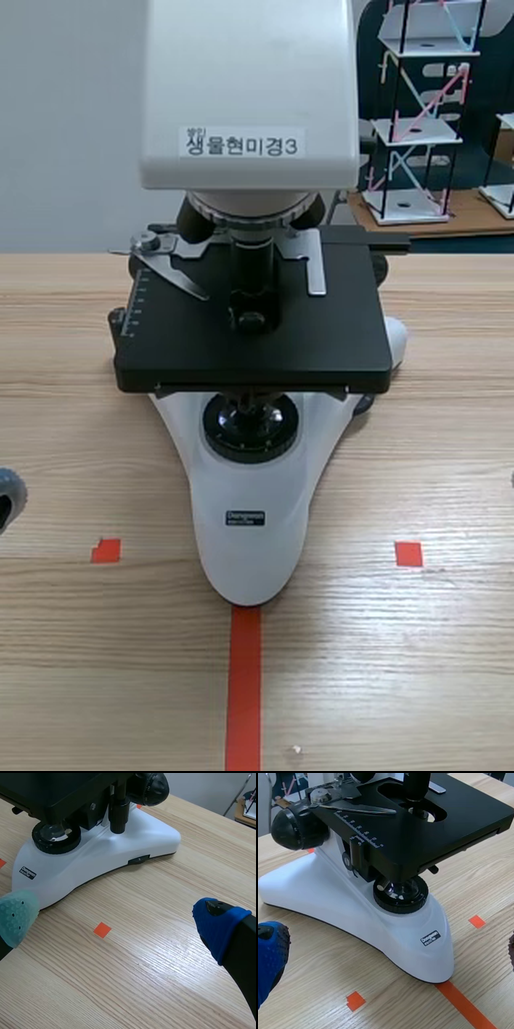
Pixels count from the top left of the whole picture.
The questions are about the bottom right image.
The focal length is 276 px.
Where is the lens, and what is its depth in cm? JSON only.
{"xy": [416, 781], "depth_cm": 22.0}
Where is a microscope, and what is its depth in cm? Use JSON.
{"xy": [362, 907], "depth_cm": 33.4}
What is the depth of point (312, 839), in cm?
31.9
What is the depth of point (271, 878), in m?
0.382
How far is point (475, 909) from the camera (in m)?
0.421
